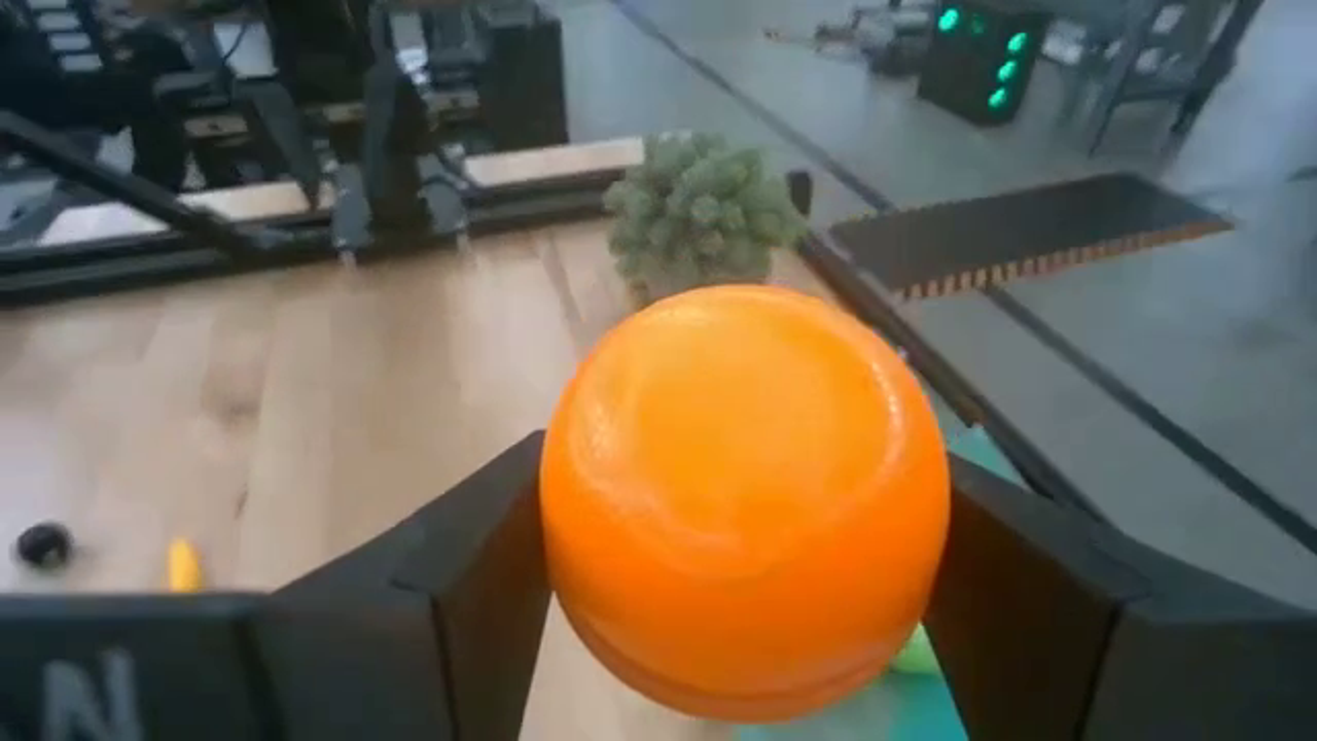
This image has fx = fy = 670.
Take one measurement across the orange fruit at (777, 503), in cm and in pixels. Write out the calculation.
Real size ~ 5.1 cm
Edge pixels: (540, 503), (949, 503)
Size in the image = 949 - 540 = 409 px
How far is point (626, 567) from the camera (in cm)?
7.8
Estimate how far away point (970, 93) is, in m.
3.44
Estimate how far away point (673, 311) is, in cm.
9.2
